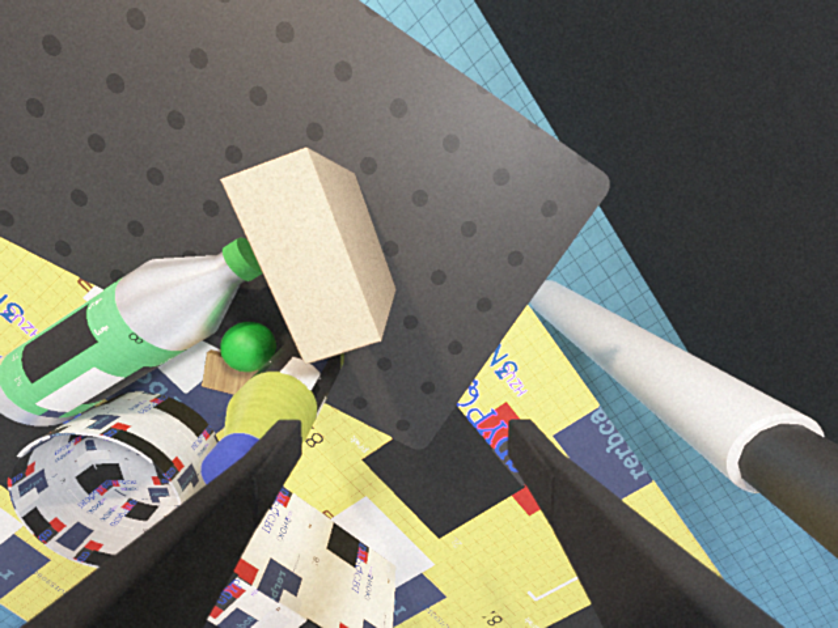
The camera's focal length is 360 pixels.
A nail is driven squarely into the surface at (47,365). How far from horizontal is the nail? 80°
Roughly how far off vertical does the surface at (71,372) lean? 79°
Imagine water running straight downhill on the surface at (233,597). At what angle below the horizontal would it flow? 0°
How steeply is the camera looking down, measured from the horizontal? 74°
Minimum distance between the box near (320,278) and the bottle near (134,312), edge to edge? 4 cm
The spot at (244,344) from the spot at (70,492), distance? 24 cm
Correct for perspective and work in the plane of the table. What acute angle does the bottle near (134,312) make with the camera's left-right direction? 30°
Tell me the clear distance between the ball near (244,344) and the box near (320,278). 7 cm
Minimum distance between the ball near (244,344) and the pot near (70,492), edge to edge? 8 cm
